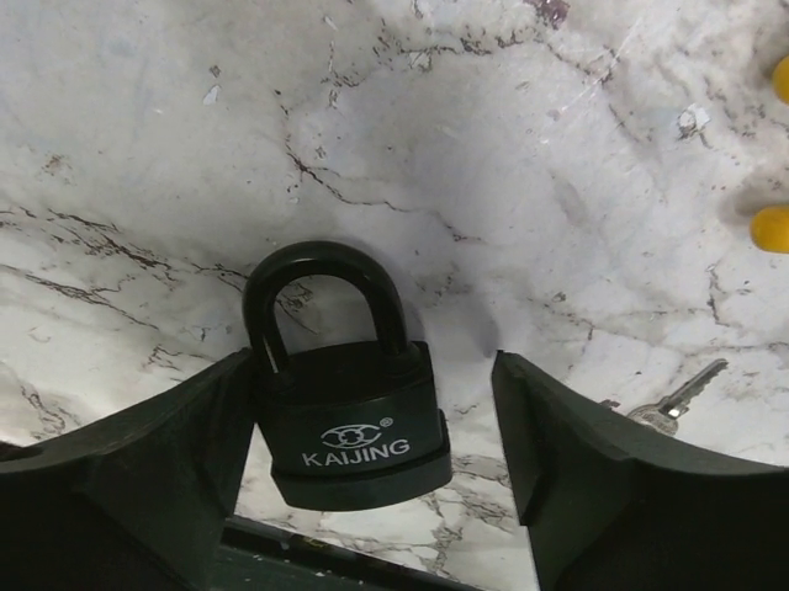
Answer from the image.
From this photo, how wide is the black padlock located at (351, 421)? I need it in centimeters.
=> Roughly 5.1 cm.
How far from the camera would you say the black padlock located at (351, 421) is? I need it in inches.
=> Roughly 5.2 in from the viewpoint.
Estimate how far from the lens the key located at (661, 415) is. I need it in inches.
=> 7.1 in from the camera.
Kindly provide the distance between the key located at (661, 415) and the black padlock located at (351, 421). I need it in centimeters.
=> approx 12.3 cm
